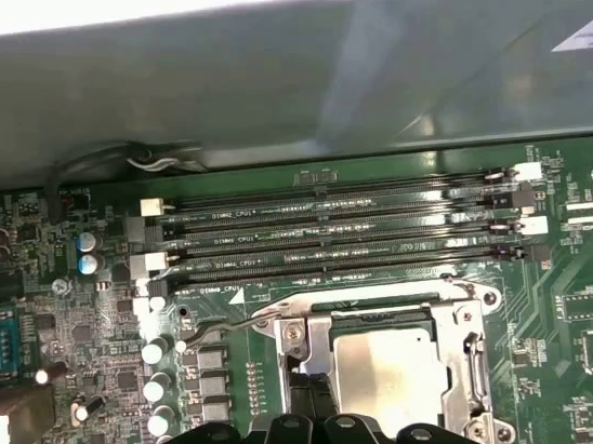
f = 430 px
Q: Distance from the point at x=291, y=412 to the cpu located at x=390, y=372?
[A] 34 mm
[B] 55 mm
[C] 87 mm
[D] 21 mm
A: [B]
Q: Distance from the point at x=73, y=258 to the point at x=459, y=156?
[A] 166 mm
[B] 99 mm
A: [A]
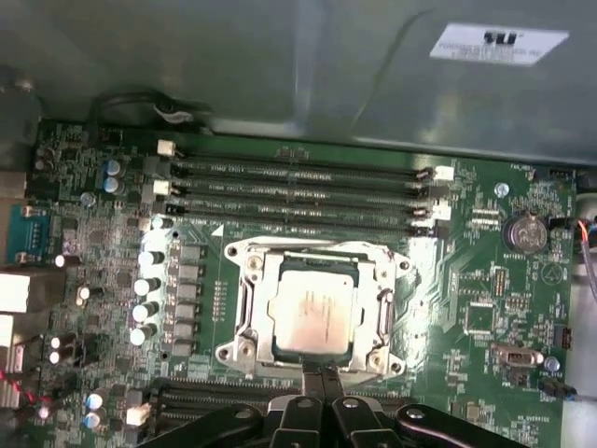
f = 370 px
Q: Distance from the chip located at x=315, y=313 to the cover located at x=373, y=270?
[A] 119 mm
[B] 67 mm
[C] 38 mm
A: [C]
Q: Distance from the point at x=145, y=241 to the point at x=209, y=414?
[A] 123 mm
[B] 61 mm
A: [A]
